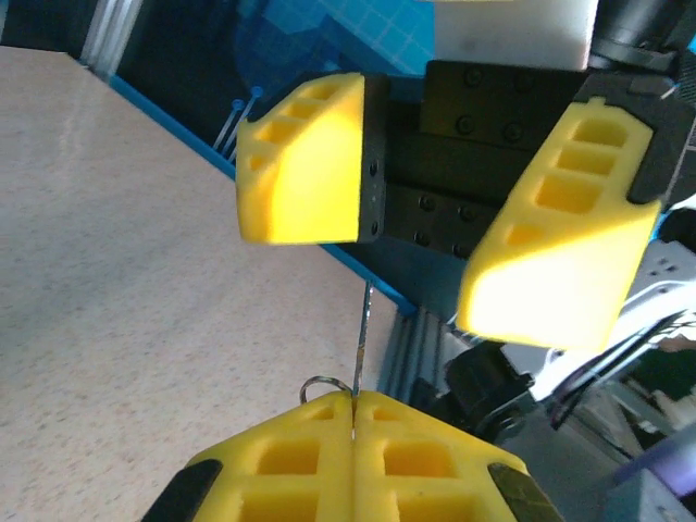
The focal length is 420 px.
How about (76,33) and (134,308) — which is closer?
(134,308)

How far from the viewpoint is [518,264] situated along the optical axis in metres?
0.075

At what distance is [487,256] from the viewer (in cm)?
7.8

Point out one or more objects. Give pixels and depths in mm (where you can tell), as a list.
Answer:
- key (363, 321)
- speckled beige table (131, 272): 430 mm

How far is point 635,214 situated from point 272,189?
8.0 centimetres

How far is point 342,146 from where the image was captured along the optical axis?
0.433ft

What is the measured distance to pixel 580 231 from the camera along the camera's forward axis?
77 mm

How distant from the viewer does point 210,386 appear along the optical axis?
38.6 cm

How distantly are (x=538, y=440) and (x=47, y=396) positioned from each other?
0.672 meters

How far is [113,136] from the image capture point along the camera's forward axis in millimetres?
597

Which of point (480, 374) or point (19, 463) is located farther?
point (480, 374)

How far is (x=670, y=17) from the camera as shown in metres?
0.169

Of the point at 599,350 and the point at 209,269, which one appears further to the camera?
the point at 209,269

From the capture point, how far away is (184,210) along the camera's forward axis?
567 mm

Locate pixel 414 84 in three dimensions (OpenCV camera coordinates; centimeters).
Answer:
(2.5, -6.5, 15.6)

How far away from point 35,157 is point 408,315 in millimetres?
589

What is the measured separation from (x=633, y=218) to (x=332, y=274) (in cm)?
60.7

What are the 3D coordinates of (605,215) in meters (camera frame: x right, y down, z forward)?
(0.048, -0.008, 0.079)
